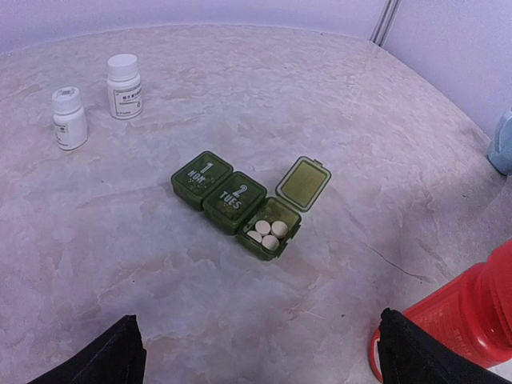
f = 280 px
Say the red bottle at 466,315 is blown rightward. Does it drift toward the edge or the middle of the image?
the edge
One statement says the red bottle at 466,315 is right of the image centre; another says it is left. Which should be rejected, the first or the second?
the second
